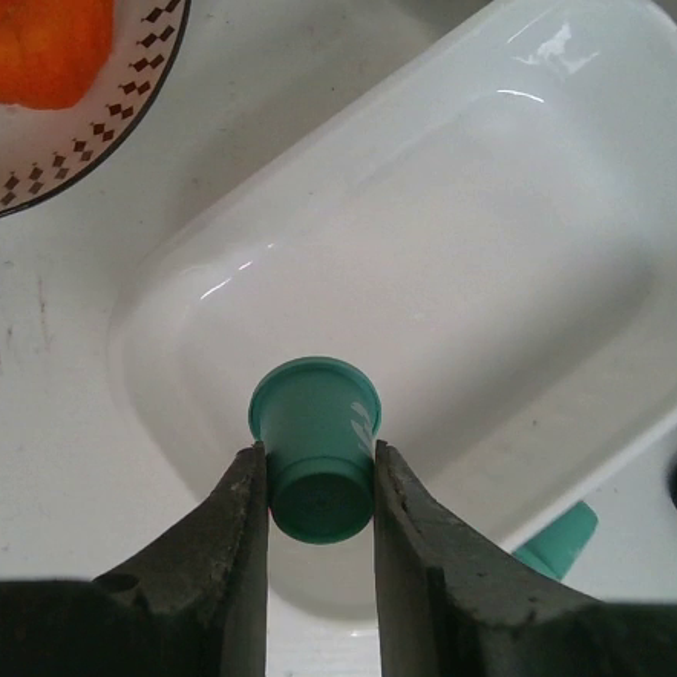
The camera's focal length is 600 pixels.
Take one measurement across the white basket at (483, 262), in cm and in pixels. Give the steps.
True span ~ 16.0 cm
Edge pixels: (331, 119), (599, 480)
Span in pixels = sqrt((599 - 331)**2 + (480 - 119)**2) = 450 px
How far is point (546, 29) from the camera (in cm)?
22.9
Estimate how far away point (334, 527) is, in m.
0.13
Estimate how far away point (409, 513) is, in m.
0.10
